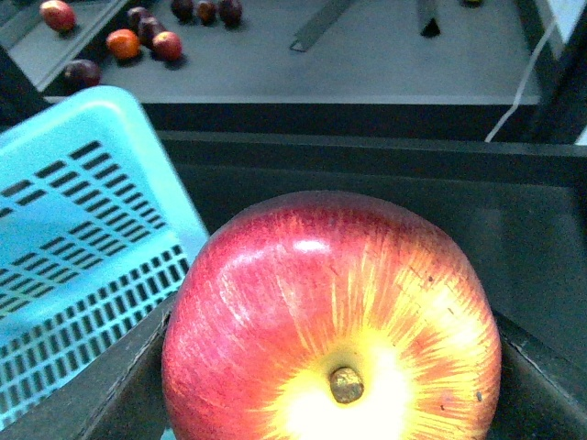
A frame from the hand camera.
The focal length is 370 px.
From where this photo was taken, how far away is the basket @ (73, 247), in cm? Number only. 35.5
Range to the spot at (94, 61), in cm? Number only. 99.8
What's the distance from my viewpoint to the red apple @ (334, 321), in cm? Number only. 6.0
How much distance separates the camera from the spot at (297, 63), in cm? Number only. 88.3
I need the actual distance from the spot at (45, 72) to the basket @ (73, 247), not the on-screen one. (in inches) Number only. 31.8
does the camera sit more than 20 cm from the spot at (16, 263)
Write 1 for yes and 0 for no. 1
